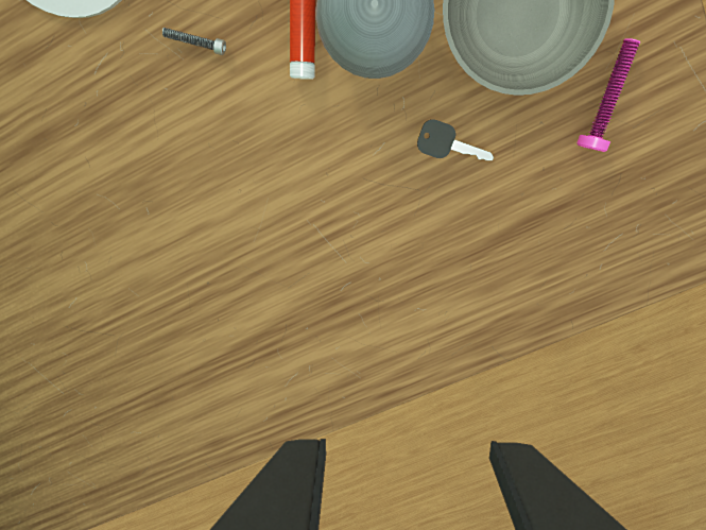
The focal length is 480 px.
How far is the bowl at pixel <526, 27> from me, looking through this camera? Give it in cm. Answer: Around 29.5 cm.
How far is the marker at pixel <303, 27> from me, looking through this camera? Give it in cm. Answer: Around 29.1 cm.
How far is the ball at pixel <375, 21> from me, looking through this camera? Give it in cm. Answer: Around 24.2 cm.
